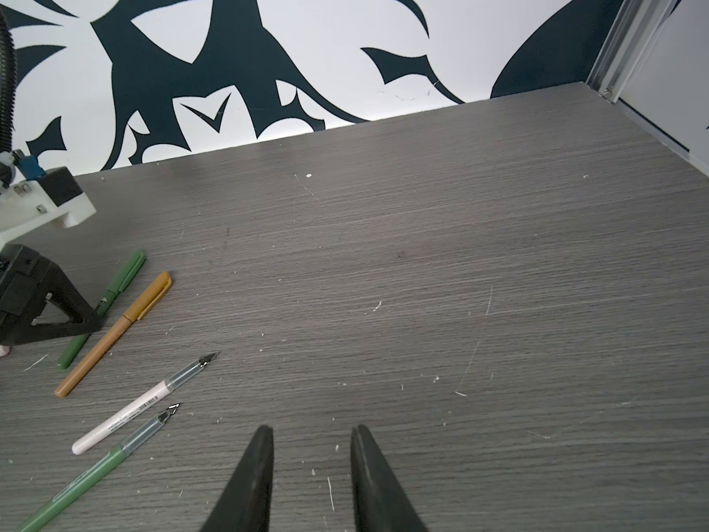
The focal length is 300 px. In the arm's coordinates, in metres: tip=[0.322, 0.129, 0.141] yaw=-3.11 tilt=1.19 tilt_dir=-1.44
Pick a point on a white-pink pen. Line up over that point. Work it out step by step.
White-pink pen: pixel (177, 379)
Spot straight below the gripper: (356, 491)
Gap right in the picture ≈ -0.142 m
Gap up in the picture ≈ 0.076 m
Picture right, in the arm's axes = (cos(yaw), sin(yaw)) = (cos(-3.11), sin(-3.11)) = (-1.000, -0.032)
Picture up, in the arm's axes = (-sin(yaw), cos(yaw)) = (0.032, -1.000)
Move = gap right · picture right + gap up · picture up = -0.142 · (-1.000, -0.032) + 0.076 · (0.032, -1.000) = (0.144, -0.071) m
Goal = tip + move = (0.322, 0.129) + (0.144, -0.071) = (0.466, 0.058) m
Distance to move = √(0.144² + (-0.071)²) = 0.161 m
Already lined up (within 0.02 m)? 0.161 ≥ 0.02, so no
